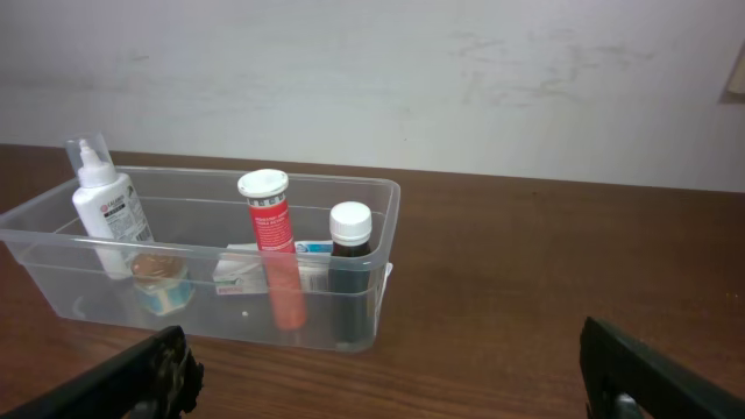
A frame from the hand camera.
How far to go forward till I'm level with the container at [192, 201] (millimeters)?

About 293 millimeters.

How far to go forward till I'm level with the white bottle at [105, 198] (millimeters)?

About 246 millimeters.

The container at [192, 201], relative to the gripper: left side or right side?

Left.

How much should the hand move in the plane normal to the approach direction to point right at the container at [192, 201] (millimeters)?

190 millimeters left, 89 millimeters down.

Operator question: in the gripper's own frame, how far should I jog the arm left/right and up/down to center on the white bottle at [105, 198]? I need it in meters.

0.247 meters left, 0.065 meters down.

